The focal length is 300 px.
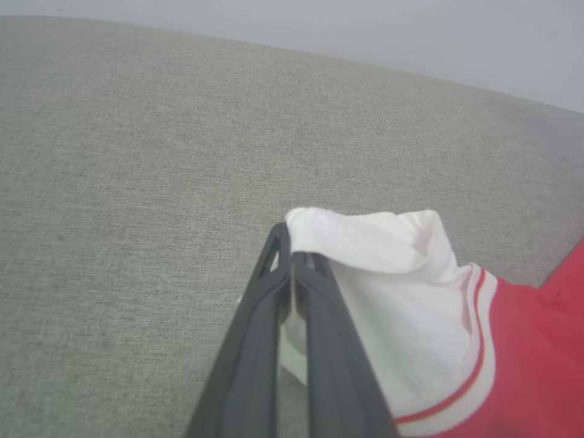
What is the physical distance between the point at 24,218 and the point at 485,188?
354mm

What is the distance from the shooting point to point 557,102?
2.101 ft

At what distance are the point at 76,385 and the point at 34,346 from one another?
3.1 centimetres

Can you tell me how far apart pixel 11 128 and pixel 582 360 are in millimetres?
442

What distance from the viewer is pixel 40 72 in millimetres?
276

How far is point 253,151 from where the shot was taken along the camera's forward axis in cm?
24.6

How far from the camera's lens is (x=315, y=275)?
0.080 metres

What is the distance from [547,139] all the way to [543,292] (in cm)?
24.8

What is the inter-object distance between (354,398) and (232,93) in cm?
29.5

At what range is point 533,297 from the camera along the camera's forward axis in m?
0.203

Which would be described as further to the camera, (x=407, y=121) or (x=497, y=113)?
(x=497, y=113)

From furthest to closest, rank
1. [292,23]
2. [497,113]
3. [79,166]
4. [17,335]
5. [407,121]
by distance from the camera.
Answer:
[292,23]
[497,113]
[407,121]
[79,166]
[17,335]

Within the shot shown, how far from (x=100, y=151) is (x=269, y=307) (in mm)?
217

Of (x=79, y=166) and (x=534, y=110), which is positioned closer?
(x=79, y=166)

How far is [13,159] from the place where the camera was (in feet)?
0.687

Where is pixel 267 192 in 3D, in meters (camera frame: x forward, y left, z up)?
(0.223, 0.018, 0.020)

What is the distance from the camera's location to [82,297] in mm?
166

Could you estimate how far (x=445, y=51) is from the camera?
56.1cm

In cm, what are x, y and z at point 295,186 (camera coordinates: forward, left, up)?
(23.1, -0.3, 2.6)

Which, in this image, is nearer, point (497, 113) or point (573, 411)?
point (573, 411)

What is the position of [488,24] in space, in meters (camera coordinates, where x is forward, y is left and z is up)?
(0.518, -0.372, 0.368)

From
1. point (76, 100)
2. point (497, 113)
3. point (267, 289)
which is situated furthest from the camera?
point (497, 113)

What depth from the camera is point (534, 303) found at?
20.0 cm
